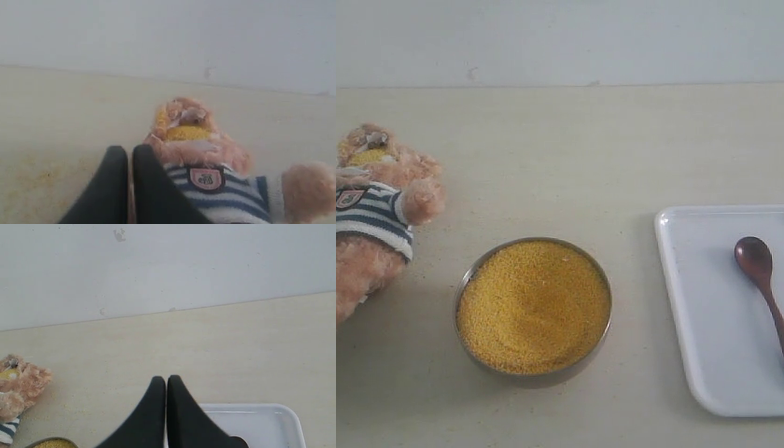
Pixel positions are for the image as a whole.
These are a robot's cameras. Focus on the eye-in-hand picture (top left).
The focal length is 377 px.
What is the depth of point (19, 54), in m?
0.696
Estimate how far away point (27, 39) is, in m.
0.682
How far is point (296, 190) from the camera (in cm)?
31.8
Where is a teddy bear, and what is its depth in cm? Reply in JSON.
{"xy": [215, 172], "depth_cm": 33.7}
